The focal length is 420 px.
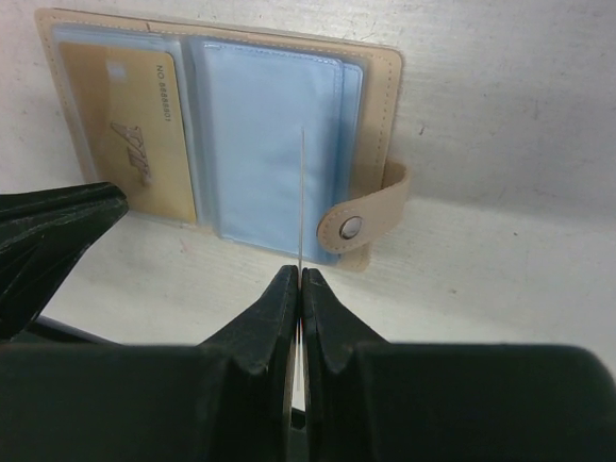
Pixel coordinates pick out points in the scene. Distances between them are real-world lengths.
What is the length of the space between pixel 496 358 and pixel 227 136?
0.537 feet

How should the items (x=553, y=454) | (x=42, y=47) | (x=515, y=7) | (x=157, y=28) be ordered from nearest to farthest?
(x=553, y=454), (x=515, y=7), (x=157, y=28), (x=42, y=47)

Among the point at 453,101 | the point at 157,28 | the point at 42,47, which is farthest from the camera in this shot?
the point at 42,47

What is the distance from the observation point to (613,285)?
16.9 centimetres

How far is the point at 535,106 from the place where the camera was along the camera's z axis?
0.141 metres

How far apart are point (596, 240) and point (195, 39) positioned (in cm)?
17.6

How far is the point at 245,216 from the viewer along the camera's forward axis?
20.2 cm

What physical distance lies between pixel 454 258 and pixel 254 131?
4.07 inches

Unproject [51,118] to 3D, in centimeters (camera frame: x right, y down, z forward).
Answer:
(-13.6, -5.9, 21.8)

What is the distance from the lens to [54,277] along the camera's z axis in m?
0.192

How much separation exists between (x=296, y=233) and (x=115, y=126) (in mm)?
98

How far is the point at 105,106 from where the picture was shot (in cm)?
18.8

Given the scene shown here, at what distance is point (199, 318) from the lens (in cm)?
27.9

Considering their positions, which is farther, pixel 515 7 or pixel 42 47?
pixel 42 47

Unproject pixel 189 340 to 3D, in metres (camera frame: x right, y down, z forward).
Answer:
(-0.084, 0.077, 0.298)

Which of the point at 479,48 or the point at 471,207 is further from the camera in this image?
the point at 471,207

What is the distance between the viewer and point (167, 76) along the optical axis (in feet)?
0.566

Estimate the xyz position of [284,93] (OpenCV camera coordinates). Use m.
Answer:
(-0.009, -0.054, 0.162)

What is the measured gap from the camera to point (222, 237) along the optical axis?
21.6cm

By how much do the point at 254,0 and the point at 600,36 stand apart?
11.4cm

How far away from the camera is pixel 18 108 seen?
0.222 m

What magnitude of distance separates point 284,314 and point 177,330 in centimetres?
22.3
